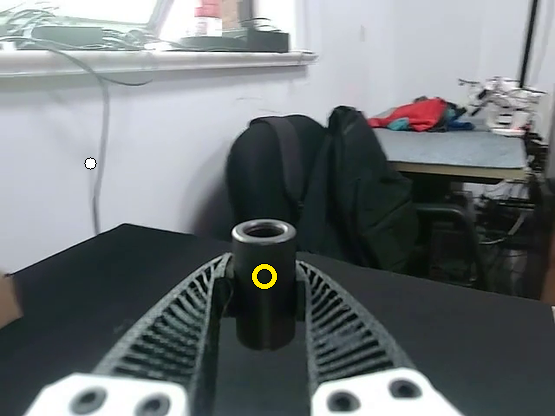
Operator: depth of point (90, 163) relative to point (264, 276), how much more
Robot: About 470 millimeters
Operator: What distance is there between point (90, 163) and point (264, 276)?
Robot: About 547 millimeters
